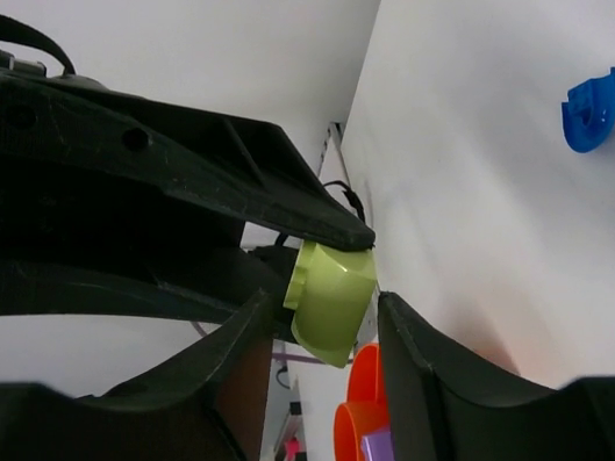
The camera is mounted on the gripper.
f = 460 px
Estimate depth: the point at 542,43. [mm] Use a full sentence.
The point at 542,43 sits 310 millimeters from the camera.
Report the point-to-point distance between the point at 409,420 and the point at 579,319. [mm] Use a full sentence.
The point at 409,420 and the point at 579,319 are 234 millimeters apart.
The point at 579,319 closer than the point at 234,271? Yes or no?
No.
